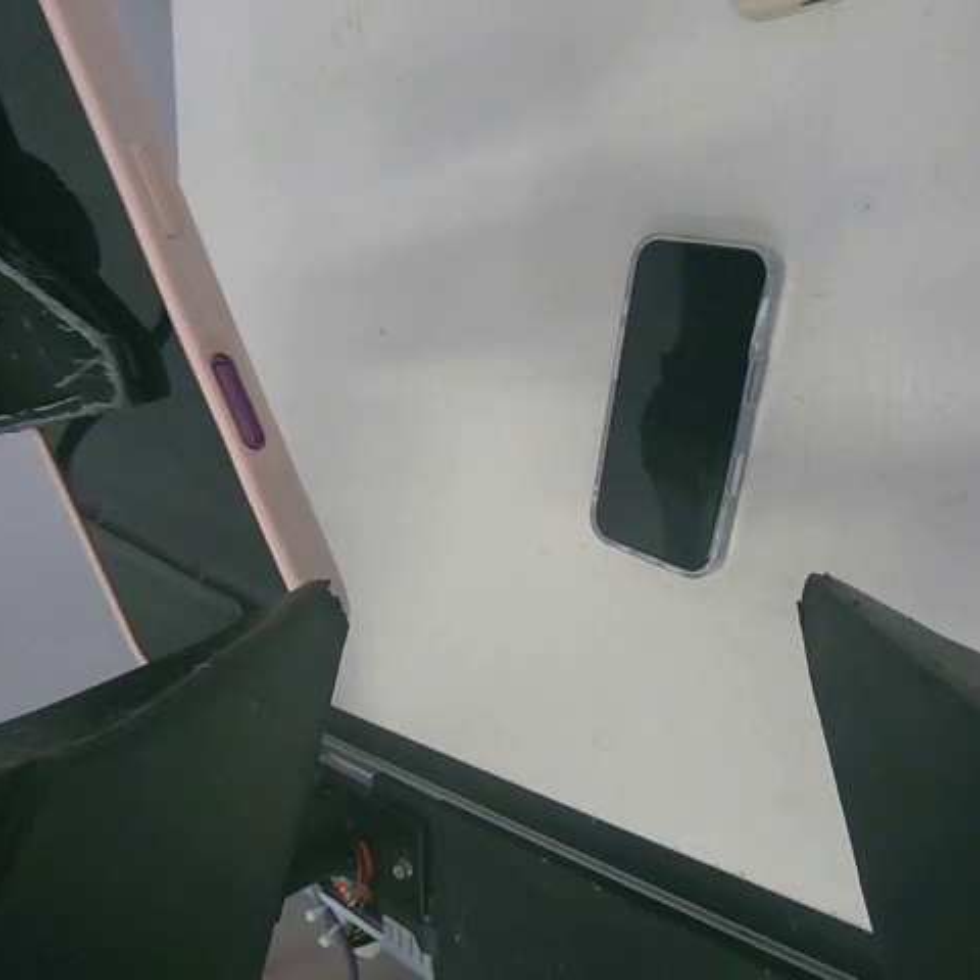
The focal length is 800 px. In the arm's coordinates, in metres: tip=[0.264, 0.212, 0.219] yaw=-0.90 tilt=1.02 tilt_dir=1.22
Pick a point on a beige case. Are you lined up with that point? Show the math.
Beige case: at (96, 56)
Going straight down, the gripper lands at: (925, 518)
Error right in the image ≈ -0.062 m
Error up in the image ≈ 0.097 m
Image right, in the arm's axes = (cos(yaw), sin(yaw)) = (cos(-0.90), sin(-0.90)) = (0.622, -0.783)
Image up, in the arm's axes = (-sin(yaw), cos(yaw)) = (0.783, 0.622)
Move = error right × image right + error up × image up = -0.062 × (0.622, -0.783) + 0.097 × (0.783, 0.622) = (0.037, 0.109) m
New position = tip + move = (0.264, 0.212) + (0.037, 0.109) = (0.301, 0.321) m
Distance to move = √(0.037² + 0.109²) = 0.115 m
Lined up (within 0.02 m)? 0.115 ≥ 0.02, so no
